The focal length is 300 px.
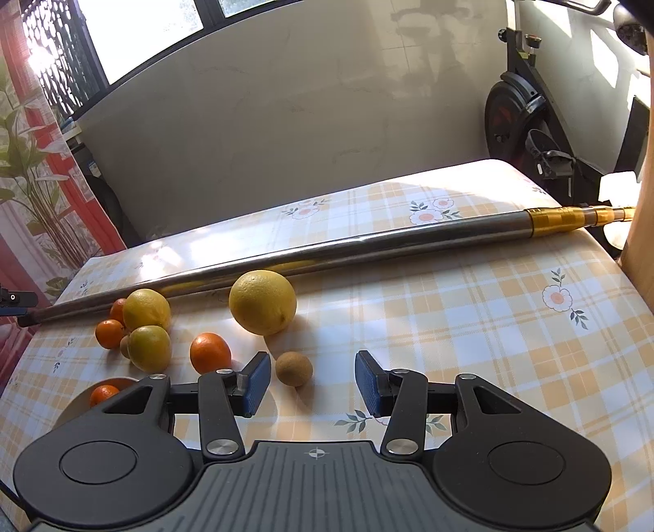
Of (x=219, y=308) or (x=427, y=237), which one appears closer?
(x=427, y=237)

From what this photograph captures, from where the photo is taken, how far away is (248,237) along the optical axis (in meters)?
0.42

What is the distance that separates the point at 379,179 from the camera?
1377 mm

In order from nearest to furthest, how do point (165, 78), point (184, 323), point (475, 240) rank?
1. point (475, 240)
2. point (184, 323)
3. point (165, 78)

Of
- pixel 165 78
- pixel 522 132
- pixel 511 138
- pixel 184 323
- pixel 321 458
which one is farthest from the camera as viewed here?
pixel 165 78

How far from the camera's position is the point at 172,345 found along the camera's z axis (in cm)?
30.0

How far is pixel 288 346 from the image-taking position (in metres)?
0.26

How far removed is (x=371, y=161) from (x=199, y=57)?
37.54 inches

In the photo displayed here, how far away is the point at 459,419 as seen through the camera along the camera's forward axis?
7.3cm

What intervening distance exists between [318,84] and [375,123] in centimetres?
30.4

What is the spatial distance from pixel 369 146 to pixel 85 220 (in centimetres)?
122.3

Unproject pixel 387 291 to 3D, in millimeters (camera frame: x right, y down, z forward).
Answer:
(66, 5, 267)

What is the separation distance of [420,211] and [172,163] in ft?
4.79

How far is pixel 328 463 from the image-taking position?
0.174 feet

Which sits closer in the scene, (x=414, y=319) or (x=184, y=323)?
(x=414, y=319)

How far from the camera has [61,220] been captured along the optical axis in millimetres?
759

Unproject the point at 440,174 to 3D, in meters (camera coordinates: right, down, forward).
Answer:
(0.193, -0.167, 0.410)

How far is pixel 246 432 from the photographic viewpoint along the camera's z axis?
20.4 centimetres

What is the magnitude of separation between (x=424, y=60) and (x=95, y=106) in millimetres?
1673

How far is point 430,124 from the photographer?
3.822 ft

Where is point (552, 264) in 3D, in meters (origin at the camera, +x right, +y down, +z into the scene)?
(0.227, -0.021, 0.224)

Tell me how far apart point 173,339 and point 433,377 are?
0.26m

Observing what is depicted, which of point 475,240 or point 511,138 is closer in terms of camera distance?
point 475,240
